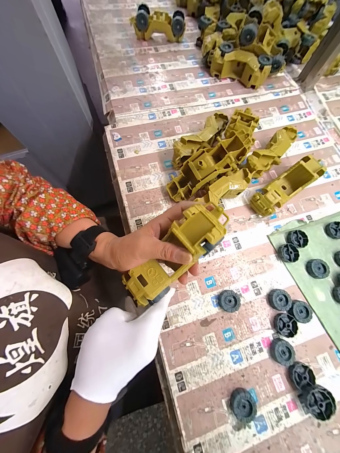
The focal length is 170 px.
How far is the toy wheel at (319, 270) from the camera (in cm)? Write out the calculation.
Edges: (305, 269), (329, 269)
Actual size ≈ 4.9 cm
Apparent size = 329 - 305 = 24 px
Depth = focal length × actual size / apparent size = 170 × 4.9 / 24 = 34.7 cm
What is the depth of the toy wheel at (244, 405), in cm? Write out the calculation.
Edges: (243, 388), (243, 423)
Actual size ≈ 5.7 cm
Apparent size = 423 - 388 = 35 px
Depth = focal length × actual size / apparent size = 170 × 5.7 / 35 = 27.7 cm
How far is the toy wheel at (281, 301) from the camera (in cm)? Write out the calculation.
Edges: (268, 300), (291, 300)
Actual size ≈ 4.6 cm
Apparent size = 291 - 268 = 23 px
Depth = focal length × actual size / apparent size = 170 × 4.6 / 23 = 34.0 cm
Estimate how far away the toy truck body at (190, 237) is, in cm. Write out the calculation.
Edges: (130, 295), (222, 208)
Actual size ≈ 17.0 cm
Apparent size = √((222 - 130)² + (295 - 208)²) = 127 px
Depth = focal length × actual size / apparent size = 170 × 17.0 / 127 = 22.8 cm
